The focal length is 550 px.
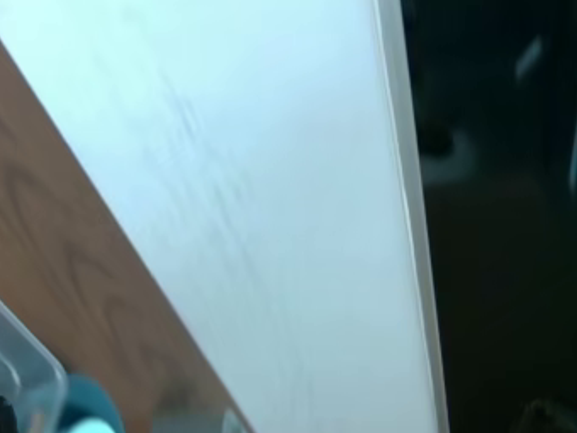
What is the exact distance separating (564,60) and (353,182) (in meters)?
0.26

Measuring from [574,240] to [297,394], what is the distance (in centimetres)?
52.8

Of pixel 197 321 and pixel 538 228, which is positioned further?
pixel 197 321

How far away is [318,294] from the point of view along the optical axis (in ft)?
2.62

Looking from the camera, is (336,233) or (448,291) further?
(448,291)

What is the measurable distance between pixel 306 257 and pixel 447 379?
1.538 ft

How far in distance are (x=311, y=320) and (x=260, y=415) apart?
0.32 meters

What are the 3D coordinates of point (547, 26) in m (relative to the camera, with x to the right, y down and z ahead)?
(0.261, -0.192, 0.572)

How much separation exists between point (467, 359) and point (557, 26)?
0.61m

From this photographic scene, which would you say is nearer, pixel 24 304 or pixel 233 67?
pixel 24 304

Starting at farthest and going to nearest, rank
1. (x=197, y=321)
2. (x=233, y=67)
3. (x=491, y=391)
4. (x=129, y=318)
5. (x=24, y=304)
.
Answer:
(x=491, y=391) > (x=197, y=321) > (x=129, y=318) > (x=233, y=67) > (x=24, y=304)

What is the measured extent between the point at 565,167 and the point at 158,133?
496 millimetres

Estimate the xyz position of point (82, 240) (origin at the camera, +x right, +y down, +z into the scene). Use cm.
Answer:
(-23.3, 2.7, 61.1)

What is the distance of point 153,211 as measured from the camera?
0.69 meters

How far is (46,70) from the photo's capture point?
0.55 m

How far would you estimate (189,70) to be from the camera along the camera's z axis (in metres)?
0.55

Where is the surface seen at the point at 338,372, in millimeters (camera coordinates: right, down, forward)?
(85, 269, 948)

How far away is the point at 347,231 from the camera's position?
0.71 metres

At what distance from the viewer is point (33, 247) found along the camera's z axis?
527 mm

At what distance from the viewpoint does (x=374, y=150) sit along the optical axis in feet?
2.04

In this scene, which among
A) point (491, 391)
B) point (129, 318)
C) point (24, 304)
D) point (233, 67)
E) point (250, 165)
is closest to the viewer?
point (24, 304)

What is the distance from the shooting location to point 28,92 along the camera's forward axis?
1.823 ft

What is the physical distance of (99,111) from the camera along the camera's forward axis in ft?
1.92
